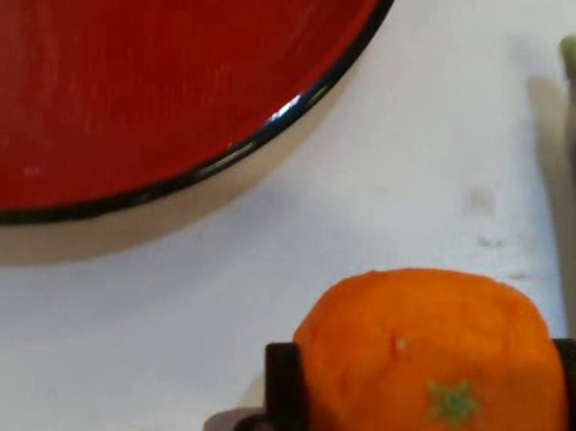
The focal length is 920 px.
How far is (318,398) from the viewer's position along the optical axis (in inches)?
6.46

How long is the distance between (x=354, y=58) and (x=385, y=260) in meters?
0.062

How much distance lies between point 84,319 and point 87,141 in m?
0.057

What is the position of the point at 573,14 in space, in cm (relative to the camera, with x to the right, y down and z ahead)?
(9.4, -6.6, 30.9)

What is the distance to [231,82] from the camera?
0.982 ft

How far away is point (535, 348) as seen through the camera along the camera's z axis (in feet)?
0.546

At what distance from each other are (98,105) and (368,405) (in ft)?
0.567

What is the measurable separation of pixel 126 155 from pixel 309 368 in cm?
14.0

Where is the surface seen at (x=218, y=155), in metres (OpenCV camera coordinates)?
(-0.020, -0.017, 0.266)

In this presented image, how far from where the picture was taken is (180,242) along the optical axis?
0.286 metres

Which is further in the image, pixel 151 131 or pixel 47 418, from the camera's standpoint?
pixel 151 131

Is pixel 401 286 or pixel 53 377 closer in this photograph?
pixel 401 286

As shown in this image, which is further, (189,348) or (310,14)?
(310,14)

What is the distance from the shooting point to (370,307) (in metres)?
0.173

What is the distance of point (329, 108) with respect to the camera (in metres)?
0.300

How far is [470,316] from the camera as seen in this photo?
0.170 m

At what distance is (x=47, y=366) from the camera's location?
27.5 centimetres

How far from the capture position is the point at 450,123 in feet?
0.977

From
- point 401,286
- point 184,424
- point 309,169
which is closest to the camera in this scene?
point 401,286

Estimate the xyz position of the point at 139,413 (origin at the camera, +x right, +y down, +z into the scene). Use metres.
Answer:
(-0.044, 0.059, 0.270)

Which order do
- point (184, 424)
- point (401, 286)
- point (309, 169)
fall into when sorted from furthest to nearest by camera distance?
point (309, 169), point (184, 424), point (401, 286)

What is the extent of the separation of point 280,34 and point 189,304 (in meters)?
0.095

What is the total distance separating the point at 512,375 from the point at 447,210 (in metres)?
0.132
